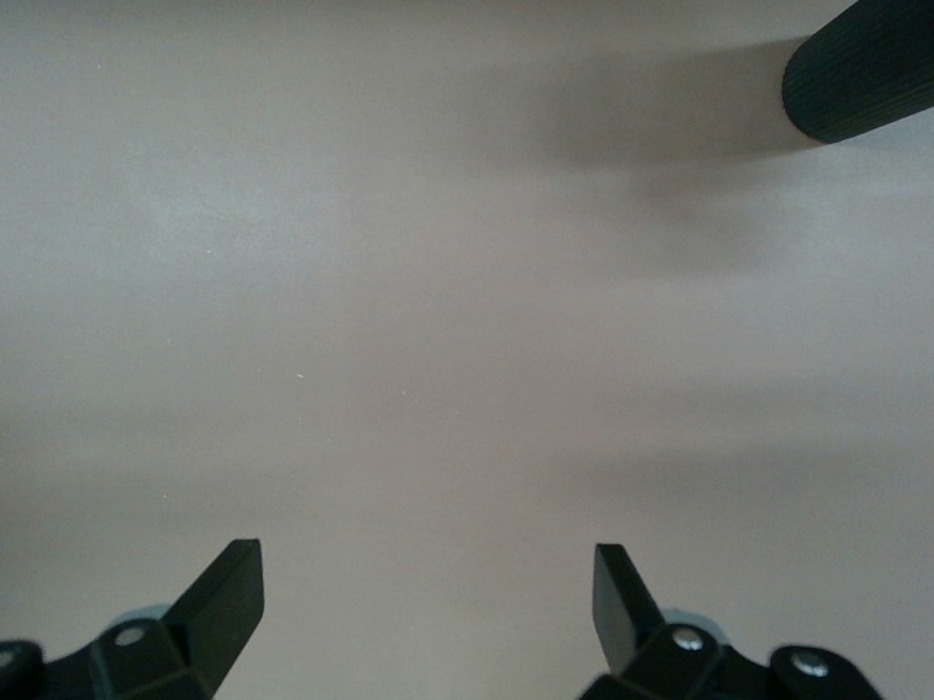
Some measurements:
For alignment with the black cylinder @ 861,73, would you move the gripper left or right?
Answer: Right.
How far is the black cylinder @ 861,73 beyond where the jaws currently end, along the gripper axis?
Answer: Approximately 251 mm.
Along the gripper frame's vertical axis, how far is the black cylinder @ 861,73 from where the gripper points?
Answer: Up by 226 mm.
